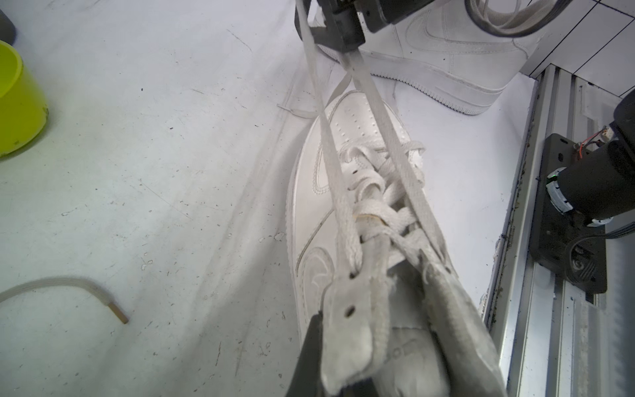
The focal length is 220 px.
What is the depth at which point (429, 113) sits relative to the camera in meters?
0.303

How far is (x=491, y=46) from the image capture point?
0.809ft

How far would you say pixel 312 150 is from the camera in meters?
0.162

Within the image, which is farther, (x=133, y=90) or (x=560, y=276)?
(x=133, y=90)

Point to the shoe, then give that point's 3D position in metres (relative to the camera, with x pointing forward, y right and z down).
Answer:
[357,137], at (0.154, 0.021, -0.040)

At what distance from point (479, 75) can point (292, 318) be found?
0.326m

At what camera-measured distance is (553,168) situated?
0.878ft

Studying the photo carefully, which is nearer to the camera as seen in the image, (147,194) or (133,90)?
(147,194)

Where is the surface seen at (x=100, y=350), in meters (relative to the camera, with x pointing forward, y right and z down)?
(0.147, -0.151, 0.094)

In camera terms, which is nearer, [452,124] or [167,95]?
[167,95]

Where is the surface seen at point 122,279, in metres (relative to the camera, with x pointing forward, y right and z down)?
(0.166, -0.153, 0.056)

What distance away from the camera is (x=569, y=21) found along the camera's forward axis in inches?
12.90

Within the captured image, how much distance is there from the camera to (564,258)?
0.216 metres

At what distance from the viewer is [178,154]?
0.717 feet

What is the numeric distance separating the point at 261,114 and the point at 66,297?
21.5cm

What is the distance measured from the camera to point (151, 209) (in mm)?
192

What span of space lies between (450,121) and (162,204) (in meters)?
0.345

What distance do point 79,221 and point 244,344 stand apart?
0.164 m
